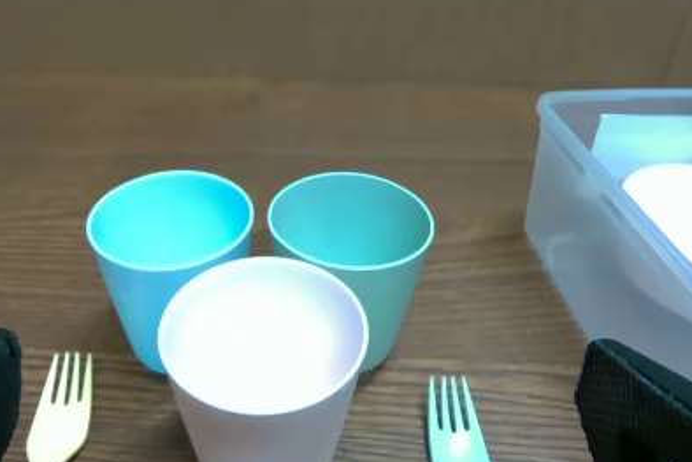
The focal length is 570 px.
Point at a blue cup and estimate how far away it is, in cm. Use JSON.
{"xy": [171, 222], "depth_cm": 30.2}
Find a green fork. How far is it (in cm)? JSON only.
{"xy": [455, 443], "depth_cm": 25.7}
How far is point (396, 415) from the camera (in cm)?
27.4
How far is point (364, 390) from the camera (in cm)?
28.6
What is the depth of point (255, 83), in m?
0.60
